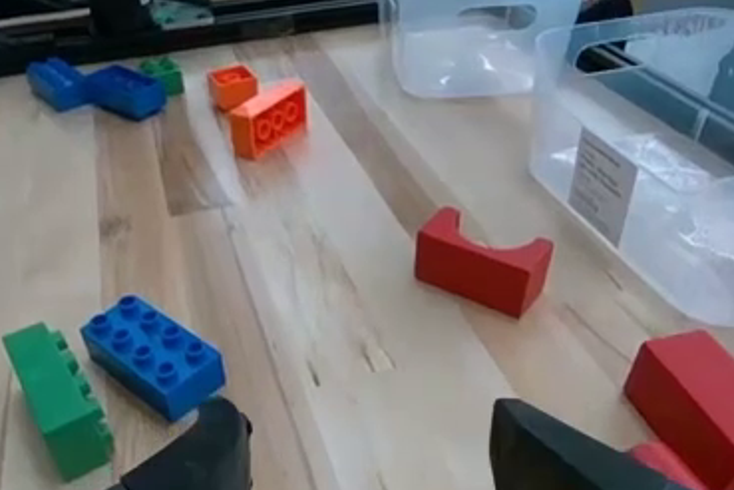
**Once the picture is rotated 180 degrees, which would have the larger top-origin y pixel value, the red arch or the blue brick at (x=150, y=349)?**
The red arch

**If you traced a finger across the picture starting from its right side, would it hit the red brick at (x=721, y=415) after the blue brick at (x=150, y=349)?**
No

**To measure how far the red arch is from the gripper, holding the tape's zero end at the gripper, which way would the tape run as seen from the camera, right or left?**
Right

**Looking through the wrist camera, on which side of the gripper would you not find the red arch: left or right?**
Left

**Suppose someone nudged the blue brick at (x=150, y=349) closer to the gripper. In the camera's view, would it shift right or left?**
Right

